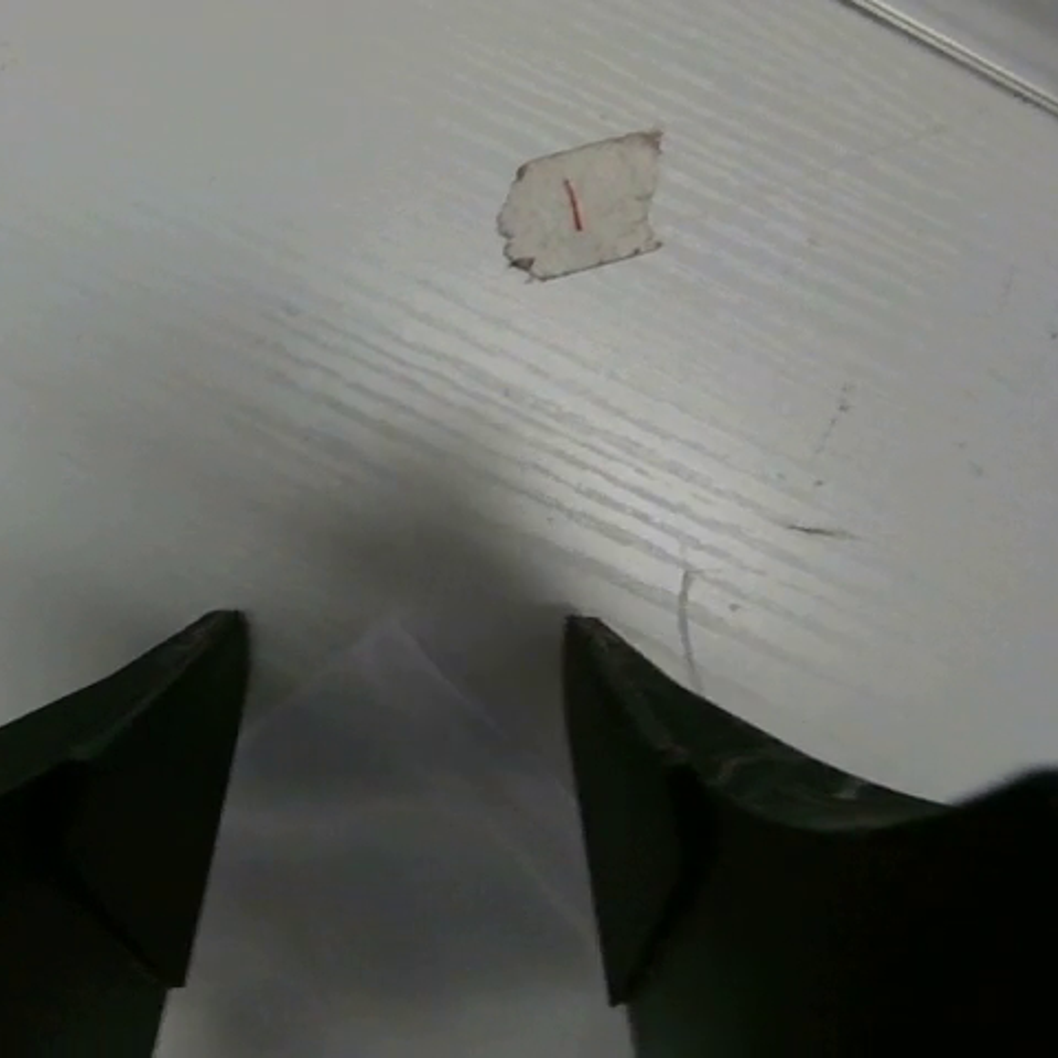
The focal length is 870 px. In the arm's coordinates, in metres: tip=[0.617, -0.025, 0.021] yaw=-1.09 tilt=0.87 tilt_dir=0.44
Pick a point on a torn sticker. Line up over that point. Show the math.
Torn sticker: pixel (583, 206)
Spot straight below the gripper: (401, 633)
Gap right in the image ~ 0.031 m
Gap up in the image ~ 0.074 m
Image right, in the arm's axes = (cos(yaw), sin(yaw)) = (cos(-1.09), sin(-1.09)) = (0.462, -0.887)
Image up, in the arm's axes = (-sin(yaw), cos(yaw)) = (0.887, 0.462)
Move = gap right * image right + gap up * image up = 0.031 * (0.462, -0.887) + 0.074 * (0.887, 0.462) = (0.080, 0.007) m
Target = tip + move = (0.617, -0.025) + (0.080, 0.007) = (0.697, -0.018) m
Distance to move = sqrt(0.080**2 + 0.007**2) = 0.080 m
Lined up to begin with (within 0.02 m)? 0.080 >= 0.02, so no
